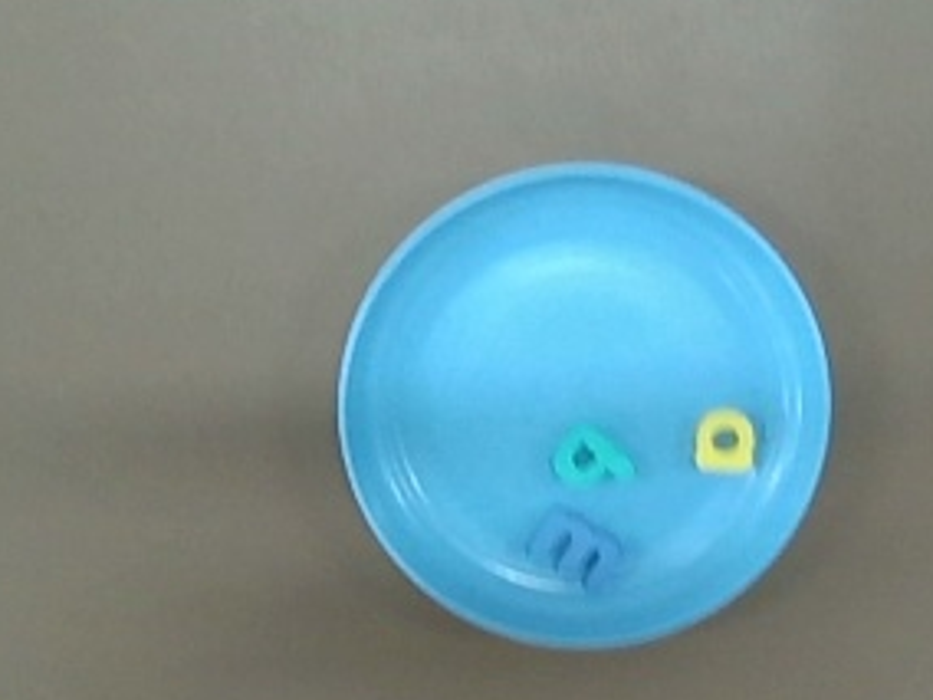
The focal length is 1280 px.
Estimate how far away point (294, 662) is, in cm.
55.8
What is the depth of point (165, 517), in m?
0.548
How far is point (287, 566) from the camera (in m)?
0.551
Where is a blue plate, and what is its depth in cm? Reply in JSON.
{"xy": [589, 379], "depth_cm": 53.2}
